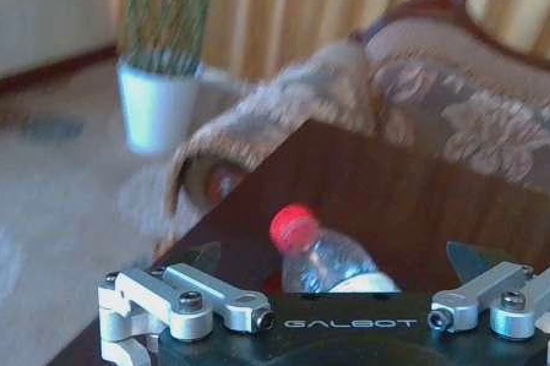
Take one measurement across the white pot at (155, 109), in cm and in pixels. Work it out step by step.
Real span ≈ 27.3 cm
Edge pixels: (122, 107), (192, 112)
Span in the image = √((192 - 122)² + (112 - 107)²) = 70 px
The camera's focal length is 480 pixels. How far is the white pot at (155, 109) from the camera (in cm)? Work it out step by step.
Distance from the camera = focal length · real span / span in the image = 480 · 27.3 / 70 = 187.2 cm
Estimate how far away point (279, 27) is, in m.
2.361
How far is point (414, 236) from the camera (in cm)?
42.6
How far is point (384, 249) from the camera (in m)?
0.404
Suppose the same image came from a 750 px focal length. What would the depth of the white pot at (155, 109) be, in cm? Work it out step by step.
Distance from the camera = focal length · real span / span in the image = 750 · 27.3 / 70 = 292.5 cm
